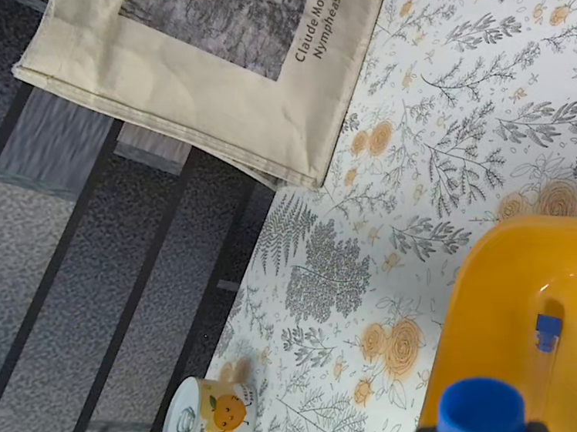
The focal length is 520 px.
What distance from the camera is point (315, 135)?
643 millimetres

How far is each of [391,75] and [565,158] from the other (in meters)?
0.279

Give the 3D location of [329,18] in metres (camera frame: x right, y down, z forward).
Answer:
(0.049, -0.225, 0.640)

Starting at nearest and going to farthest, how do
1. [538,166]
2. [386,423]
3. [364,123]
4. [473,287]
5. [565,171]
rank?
[473,287] < [565,171] < [538,166] < [386,423] < [364,123]

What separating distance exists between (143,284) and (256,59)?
1.037 ft

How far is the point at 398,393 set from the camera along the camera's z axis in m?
0.422

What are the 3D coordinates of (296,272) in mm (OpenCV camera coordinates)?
(15, 58, 624)

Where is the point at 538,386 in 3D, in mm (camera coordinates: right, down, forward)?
(152, 101, 302)

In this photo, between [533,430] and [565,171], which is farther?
[565,171]

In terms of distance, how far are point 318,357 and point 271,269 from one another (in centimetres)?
16.8

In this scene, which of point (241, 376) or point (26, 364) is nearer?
point (241, 376)

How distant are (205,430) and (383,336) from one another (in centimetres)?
21.3

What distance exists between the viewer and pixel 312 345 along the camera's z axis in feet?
1.810

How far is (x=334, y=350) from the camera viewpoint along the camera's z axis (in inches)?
20.28

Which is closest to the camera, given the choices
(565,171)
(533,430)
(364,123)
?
(533,430)

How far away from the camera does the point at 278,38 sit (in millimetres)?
632

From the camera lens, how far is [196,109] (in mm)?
637

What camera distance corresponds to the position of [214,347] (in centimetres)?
82.4

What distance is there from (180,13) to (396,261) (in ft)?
1.149

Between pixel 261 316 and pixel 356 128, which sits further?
pixel 261 316

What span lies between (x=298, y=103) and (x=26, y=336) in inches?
15.34

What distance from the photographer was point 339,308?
0.529 metres

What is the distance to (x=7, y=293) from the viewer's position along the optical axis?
72.3cm
